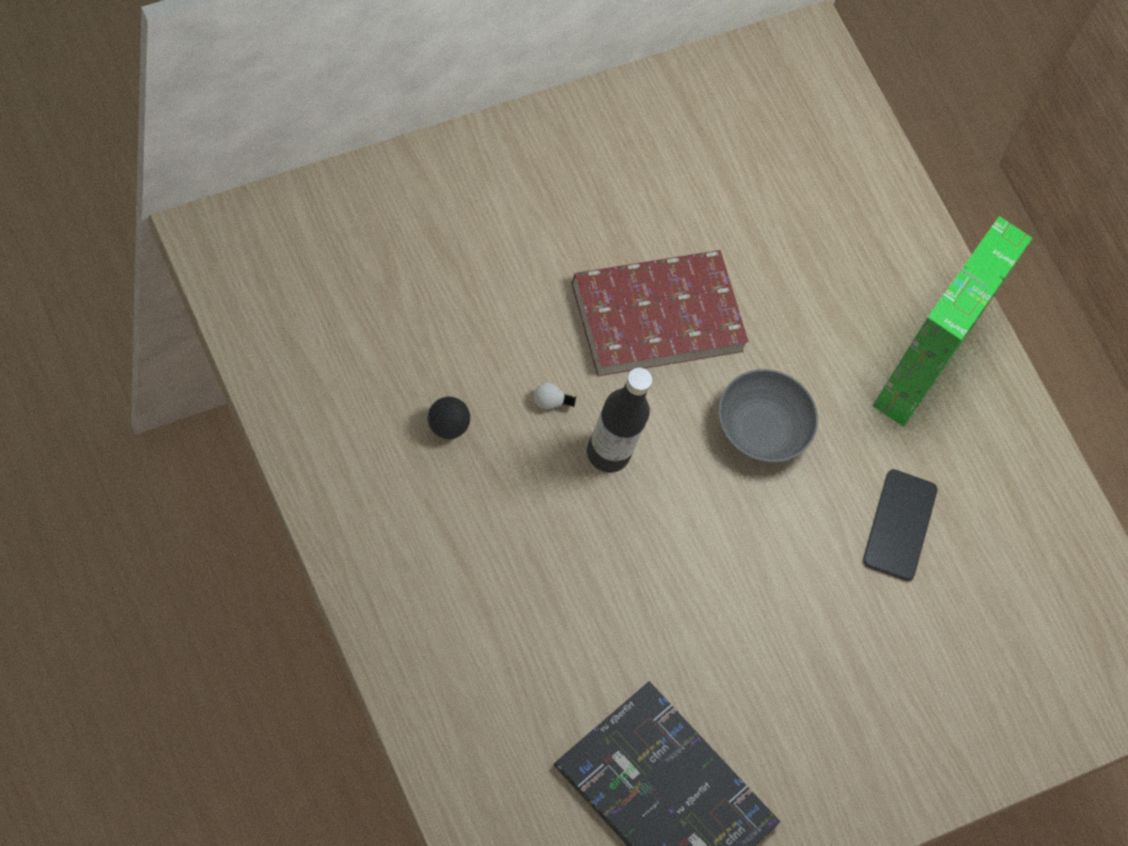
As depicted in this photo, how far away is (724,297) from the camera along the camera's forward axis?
11.989 ft

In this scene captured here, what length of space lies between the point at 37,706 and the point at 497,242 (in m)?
1.047

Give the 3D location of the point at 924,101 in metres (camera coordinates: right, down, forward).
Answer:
(0.639, -0.569, 4.747)

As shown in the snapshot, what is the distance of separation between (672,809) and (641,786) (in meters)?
0.049

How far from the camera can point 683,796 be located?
337.1 cm

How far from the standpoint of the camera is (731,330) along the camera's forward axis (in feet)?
11.927

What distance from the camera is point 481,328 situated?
11.852 feet

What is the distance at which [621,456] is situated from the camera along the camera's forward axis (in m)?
3.507

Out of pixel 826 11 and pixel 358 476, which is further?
pixel 826 11

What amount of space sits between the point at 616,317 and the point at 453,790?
2.271 ft

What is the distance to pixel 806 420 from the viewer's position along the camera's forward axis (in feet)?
11.822

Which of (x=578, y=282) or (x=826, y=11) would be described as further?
(x=826, y=11)

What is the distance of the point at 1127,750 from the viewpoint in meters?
3.507

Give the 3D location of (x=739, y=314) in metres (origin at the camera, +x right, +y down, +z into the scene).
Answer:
(0.239, -0.148, 3.647)

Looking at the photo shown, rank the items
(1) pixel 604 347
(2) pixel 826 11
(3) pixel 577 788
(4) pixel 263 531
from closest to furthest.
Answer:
1. (3) pixel 577 788
2. (1) pixel 604 347
3. (2) pixel 826 11
4. (4) pixel 263 531

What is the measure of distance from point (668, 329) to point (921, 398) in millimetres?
352

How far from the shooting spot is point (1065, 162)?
4503 mm

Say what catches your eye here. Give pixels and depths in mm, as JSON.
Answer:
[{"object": "ball", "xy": [448, 417], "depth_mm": 3491}, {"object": "book", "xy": [659, 312], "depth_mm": 3629}]
